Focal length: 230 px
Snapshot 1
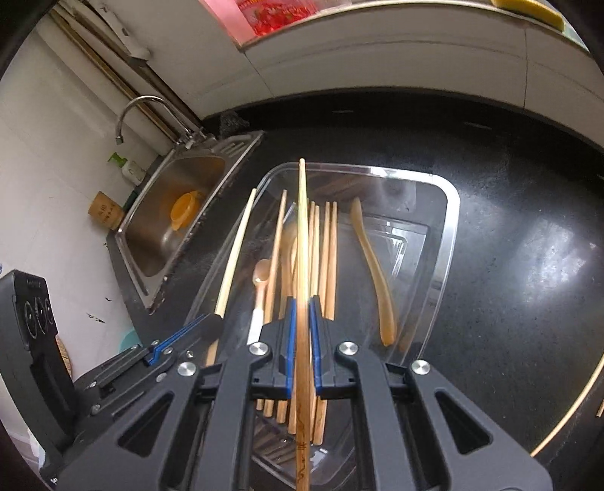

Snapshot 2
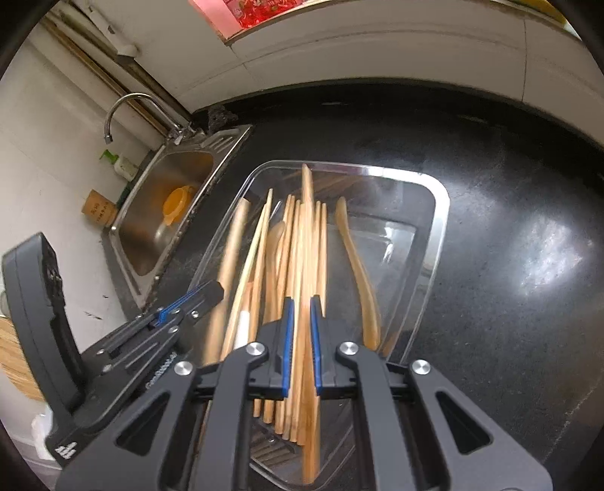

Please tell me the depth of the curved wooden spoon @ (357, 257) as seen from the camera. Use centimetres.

Roughly 19.7cm.

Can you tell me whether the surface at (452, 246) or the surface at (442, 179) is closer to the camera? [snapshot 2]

The surface at (452, 246), by the look of it.

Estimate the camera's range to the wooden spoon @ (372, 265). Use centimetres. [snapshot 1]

Roughly 19.7cm.

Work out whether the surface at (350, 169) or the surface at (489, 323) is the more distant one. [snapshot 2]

The surface at (350, 169) sits farther back.

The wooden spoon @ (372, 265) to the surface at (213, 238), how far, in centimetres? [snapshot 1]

Roughly 23.6cm in a straight line.

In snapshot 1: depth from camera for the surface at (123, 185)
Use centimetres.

Close to 68.4cm.

